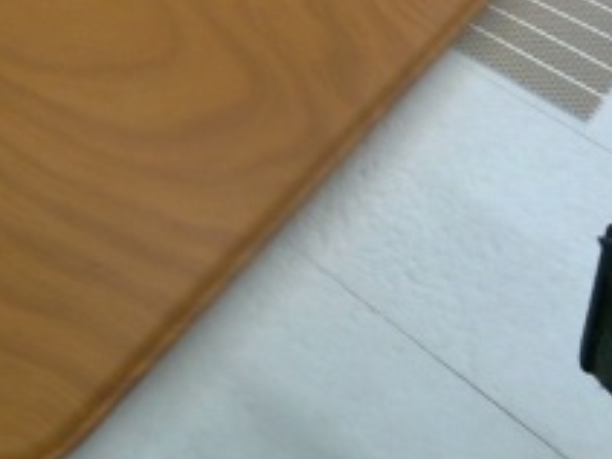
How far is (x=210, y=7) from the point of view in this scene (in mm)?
220

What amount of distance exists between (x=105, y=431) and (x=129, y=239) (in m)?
0.053

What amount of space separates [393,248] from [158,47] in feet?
0.338

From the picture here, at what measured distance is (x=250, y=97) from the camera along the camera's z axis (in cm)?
20.5

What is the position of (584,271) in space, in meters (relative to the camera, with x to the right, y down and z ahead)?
(0.079, 0.012, 0.194)

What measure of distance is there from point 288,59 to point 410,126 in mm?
46

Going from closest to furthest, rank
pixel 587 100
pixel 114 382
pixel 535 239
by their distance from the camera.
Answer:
pixel 114 382
pixel 535 239
pixel 587 100

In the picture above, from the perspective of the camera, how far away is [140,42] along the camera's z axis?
21.0cm

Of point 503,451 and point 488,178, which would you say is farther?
point 488,178

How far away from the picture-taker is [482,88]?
0.719 ft

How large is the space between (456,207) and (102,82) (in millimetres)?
119

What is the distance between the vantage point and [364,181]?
19.9cm

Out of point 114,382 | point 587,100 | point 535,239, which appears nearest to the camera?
point 114,382

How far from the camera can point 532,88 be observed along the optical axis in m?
0.221

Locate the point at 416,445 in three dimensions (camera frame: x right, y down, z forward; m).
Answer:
(0.027, 0.055, 0.167)

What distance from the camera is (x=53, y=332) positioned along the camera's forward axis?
0.540 ft

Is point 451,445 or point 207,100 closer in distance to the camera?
point 451,445

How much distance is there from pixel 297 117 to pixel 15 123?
0.297 ft

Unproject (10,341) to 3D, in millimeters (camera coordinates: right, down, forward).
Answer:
(-80, 30, 162)

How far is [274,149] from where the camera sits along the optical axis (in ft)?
0.647

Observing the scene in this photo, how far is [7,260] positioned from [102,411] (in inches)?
2.10

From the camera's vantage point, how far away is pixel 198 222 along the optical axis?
0.184 meters

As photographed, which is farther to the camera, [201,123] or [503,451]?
[201,123]
